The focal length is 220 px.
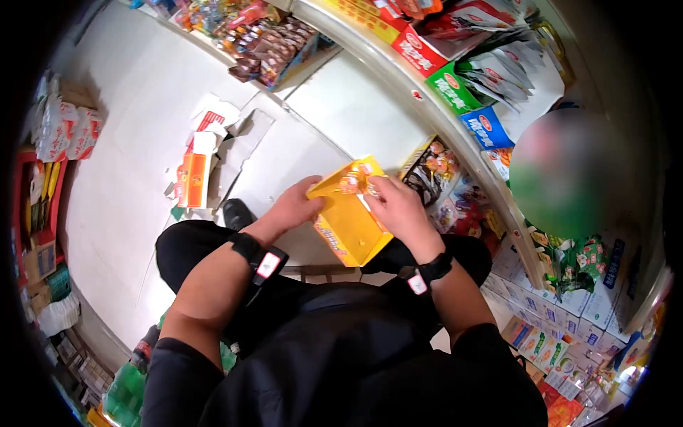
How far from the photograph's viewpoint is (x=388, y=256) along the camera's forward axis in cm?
66.9

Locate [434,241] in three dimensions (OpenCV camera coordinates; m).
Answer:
(0.150, 0.041, 0.350)

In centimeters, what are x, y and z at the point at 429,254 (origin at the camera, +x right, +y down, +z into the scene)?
(14.2, 6.2, 35.4)

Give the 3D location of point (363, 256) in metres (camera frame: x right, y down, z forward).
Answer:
(0.038, 0.087, 0.486)

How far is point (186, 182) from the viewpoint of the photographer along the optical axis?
63.8 centimetres

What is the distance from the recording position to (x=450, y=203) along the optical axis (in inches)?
26.52

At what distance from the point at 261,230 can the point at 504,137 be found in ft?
1.281

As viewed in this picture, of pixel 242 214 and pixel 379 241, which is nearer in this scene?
pixel 379 241

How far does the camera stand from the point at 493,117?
21.0cm

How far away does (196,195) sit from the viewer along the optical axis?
0.669 metres

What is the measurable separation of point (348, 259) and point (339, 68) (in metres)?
0.582

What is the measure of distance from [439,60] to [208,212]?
83.2 cm

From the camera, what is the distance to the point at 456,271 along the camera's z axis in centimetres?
33.8

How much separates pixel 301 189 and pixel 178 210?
568mm

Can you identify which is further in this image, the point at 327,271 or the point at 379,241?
the point at 327,271

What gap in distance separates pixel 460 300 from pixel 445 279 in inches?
2.08

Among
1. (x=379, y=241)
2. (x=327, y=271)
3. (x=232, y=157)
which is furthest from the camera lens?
(x=327, y=271)

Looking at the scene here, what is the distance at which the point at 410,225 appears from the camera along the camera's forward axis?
356 mm

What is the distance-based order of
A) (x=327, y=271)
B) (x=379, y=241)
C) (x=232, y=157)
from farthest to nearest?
(x=327, y=271) → (x=232, y=157) → (x=379, y=241)

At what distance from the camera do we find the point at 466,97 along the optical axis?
0.221 m

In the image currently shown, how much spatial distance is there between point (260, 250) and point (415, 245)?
10.21 inches

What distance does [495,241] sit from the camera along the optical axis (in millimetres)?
715
